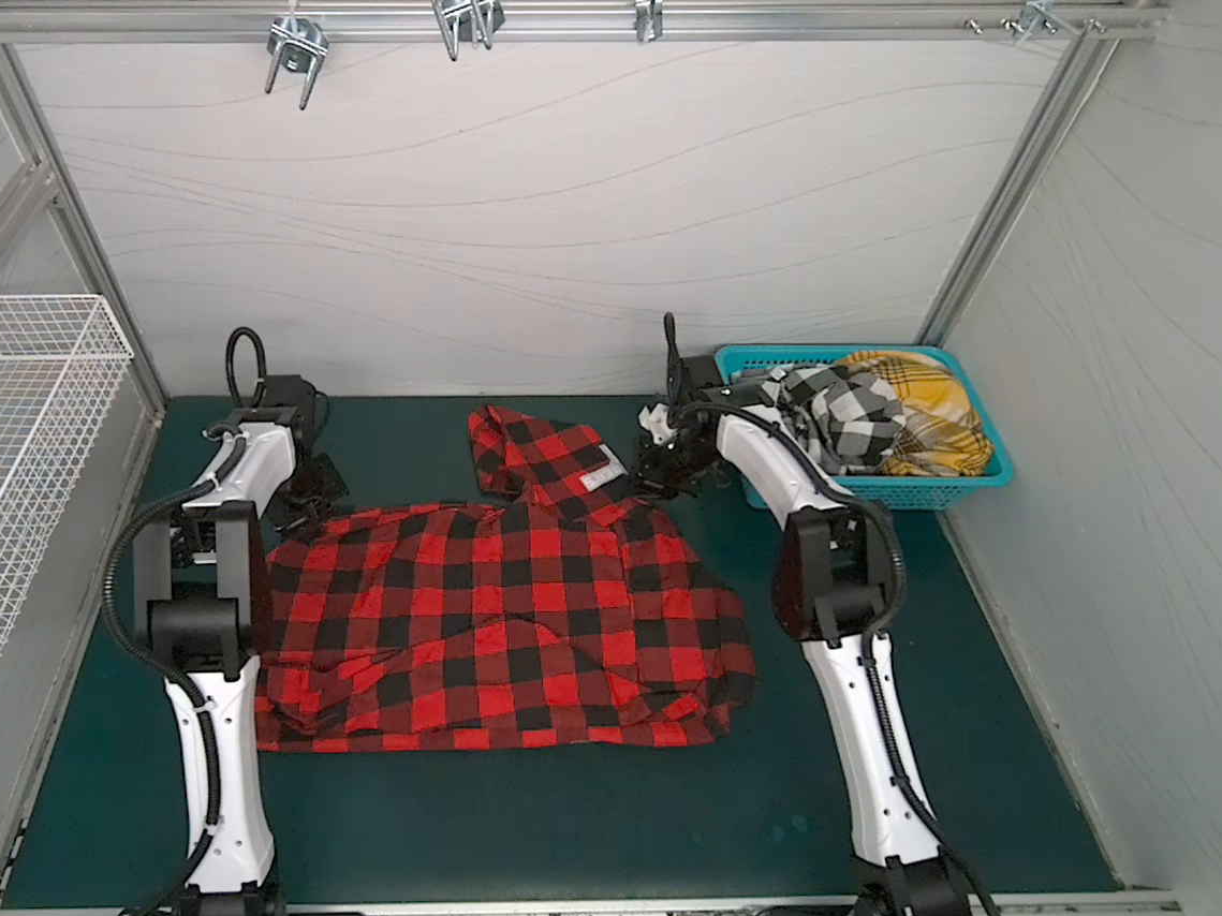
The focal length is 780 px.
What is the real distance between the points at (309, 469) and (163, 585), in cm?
31.4
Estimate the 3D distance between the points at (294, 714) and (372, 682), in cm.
9.4
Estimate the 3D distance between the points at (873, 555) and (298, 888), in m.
0.674
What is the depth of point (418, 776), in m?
0.862
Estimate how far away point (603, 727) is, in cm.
88.6
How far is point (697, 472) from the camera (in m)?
0.985
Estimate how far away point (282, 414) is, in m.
0.819
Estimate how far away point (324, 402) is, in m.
0.958
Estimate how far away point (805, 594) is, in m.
0.713
